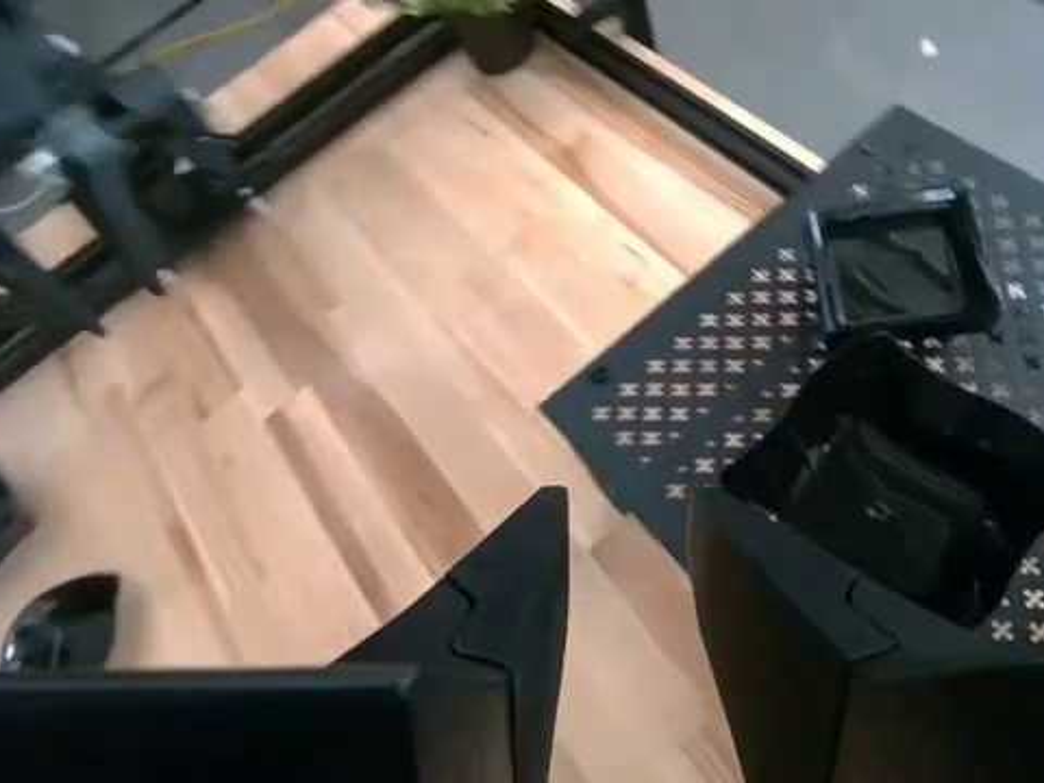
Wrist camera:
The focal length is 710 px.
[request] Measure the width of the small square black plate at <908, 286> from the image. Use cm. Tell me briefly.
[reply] It's about 6.1 cm across.
